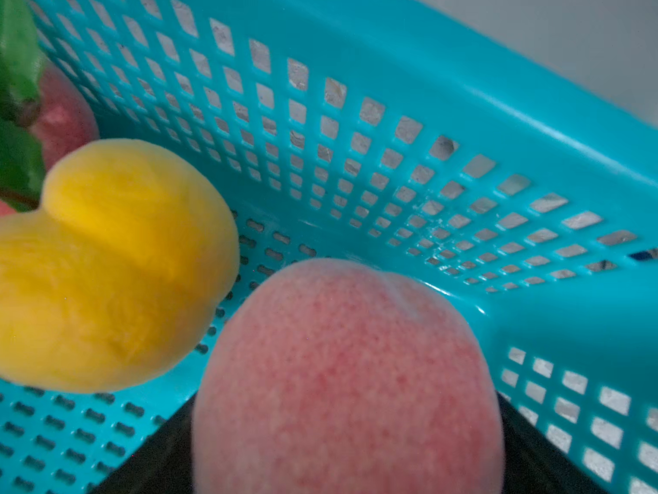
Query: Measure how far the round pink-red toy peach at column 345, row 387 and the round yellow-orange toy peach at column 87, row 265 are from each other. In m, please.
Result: 0.076 meters.
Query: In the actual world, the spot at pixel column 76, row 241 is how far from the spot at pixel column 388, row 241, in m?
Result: 0.114 meters.
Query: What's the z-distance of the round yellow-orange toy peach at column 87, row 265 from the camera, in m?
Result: 0.084 meters.
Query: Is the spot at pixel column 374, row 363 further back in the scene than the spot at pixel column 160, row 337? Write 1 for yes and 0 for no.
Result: 0
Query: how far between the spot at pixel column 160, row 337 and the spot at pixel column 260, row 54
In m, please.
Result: 0.085 meters.
